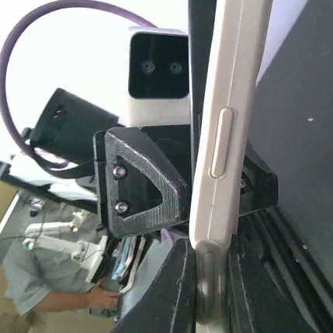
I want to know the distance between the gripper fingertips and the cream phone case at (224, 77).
~5.5 cm
